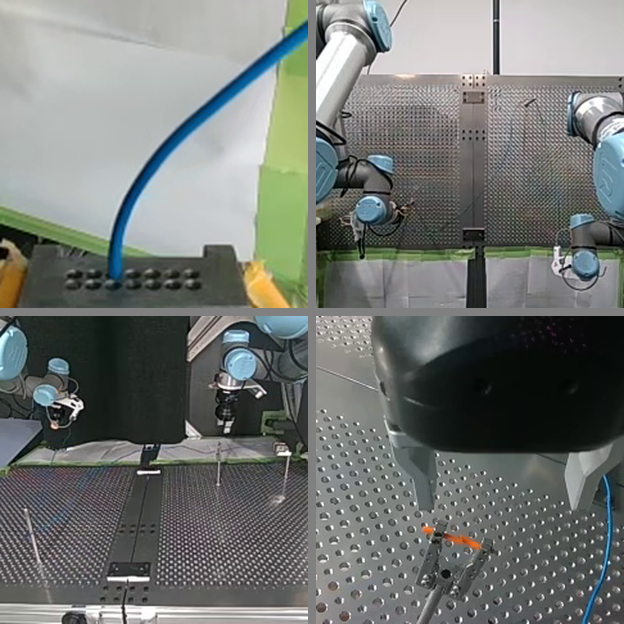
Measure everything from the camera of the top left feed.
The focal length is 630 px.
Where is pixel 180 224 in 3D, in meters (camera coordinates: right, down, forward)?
(0.019, 0.051, 0.453)

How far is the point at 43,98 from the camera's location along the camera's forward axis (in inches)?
17.69

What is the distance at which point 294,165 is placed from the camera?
0.371m

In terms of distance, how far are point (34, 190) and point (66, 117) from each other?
0.097 metres

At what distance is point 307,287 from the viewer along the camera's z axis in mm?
436

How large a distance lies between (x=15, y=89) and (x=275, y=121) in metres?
0.200

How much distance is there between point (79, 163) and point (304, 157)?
17.5cm

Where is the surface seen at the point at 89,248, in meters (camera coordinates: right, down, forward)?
(-0.055, 0.080, 0.533)

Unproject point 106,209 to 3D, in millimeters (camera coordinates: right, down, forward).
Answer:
(-37, 43, 487)

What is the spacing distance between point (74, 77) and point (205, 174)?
10.6cm

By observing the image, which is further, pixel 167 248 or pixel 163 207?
pixel 167 248

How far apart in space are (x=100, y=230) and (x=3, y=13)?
186mm

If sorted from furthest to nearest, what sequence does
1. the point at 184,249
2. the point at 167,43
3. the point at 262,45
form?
the point at 184,249 → the point at 167,43 → the point at 262,45

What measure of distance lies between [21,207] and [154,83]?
212mm

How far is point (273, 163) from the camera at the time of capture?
37.7 cm

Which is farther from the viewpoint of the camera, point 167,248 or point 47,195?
point 47,195

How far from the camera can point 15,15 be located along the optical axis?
0.417 meters

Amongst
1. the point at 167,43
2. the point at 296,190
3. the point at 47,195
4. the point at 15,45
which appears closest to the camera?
the point at 167,43

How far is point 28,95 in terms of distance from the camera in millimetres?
456

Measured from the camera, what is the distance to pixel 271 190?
0.393 m

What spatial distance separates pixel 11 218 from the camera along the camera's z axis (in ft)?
1.824

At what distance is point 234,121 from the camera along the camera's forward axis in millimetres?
369

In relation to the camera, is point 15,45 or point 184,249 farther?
point 184,249
